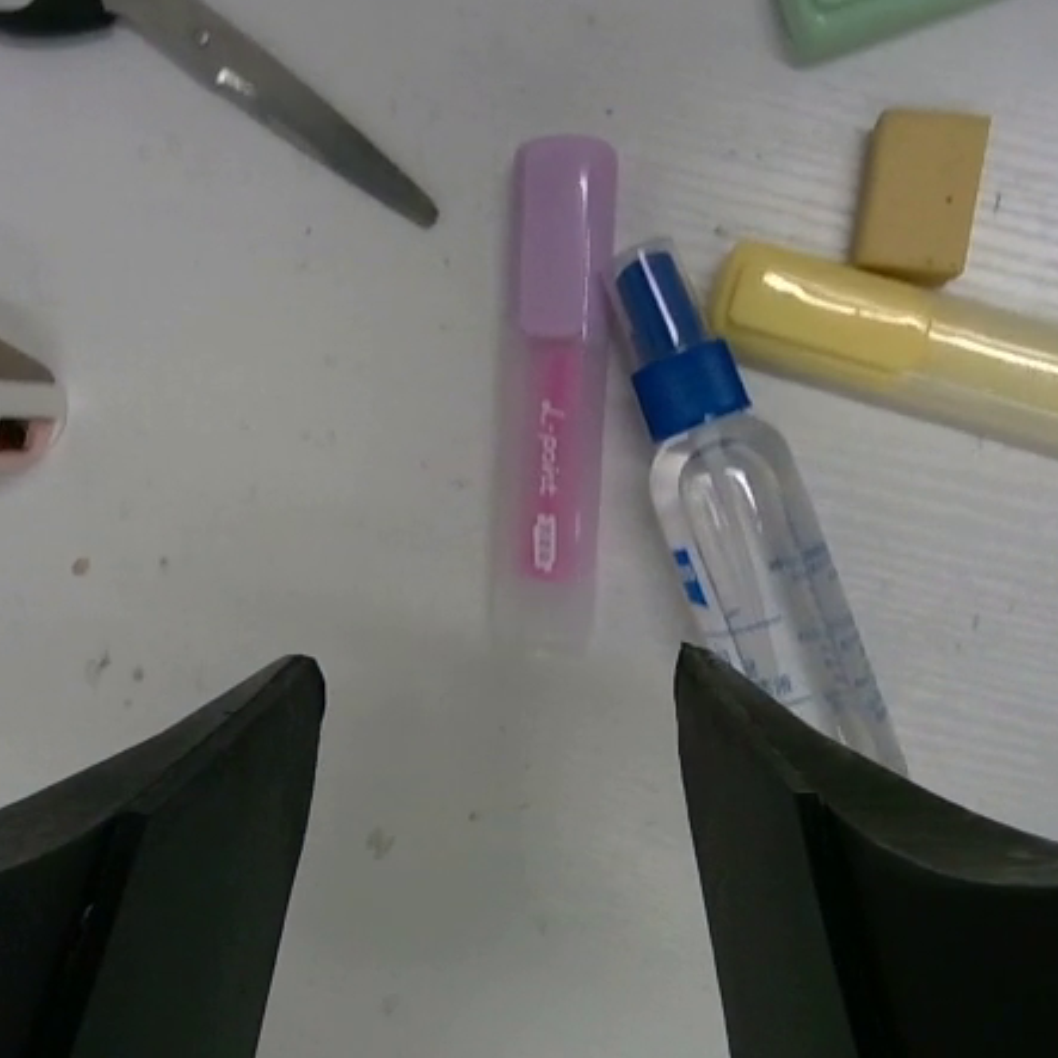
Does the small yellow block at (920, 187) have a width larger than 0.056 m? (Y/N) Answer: N
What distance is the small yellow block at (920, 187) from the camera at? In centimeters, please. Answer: about 19.7 cm
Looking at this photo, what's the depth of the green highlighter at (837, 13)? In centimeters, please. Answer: about 19.7 cm
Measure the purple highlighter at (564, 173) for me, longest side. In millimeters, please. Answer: about 118 mm
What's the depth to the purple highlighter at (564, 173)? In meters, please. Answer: about 0.208 m
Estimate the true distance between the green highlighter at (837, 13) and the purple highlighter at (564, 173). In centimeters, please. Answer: about 6.5 cm
